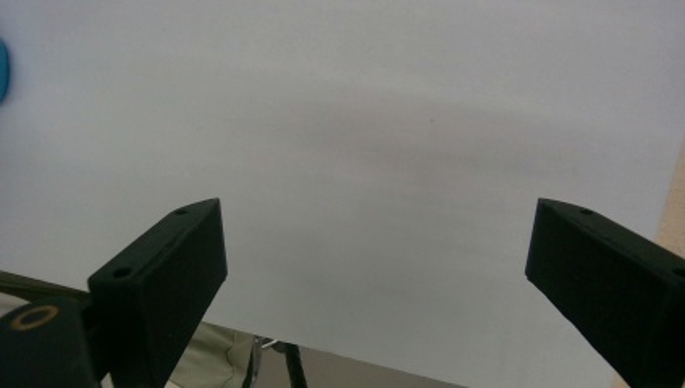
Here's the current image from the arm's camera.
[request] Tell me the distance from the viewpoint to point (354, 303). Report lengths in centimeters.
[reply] 23 cm.
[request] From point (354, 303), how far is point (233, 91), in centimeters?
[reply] 16 cm.
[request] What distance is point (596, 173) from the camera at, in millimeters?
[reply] 205 mm.
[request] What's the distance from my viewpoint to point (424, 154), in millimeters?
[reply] 218 mm.
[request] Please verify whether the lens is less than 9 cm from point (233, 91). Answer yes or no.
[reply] No.
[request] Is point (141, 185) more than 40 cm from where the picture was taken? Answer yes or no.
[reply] No.
